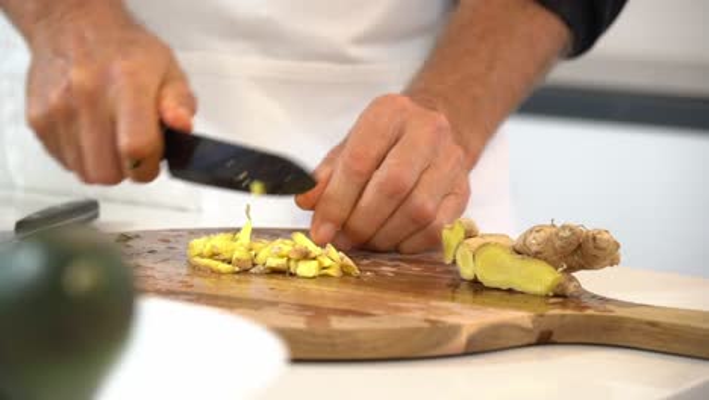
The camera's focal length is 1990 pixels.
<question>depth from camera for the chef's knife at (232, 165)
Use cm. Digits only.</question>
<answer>130</answer>
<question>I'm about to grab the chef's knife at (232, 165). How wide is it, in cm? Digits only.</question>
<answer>3</answer>
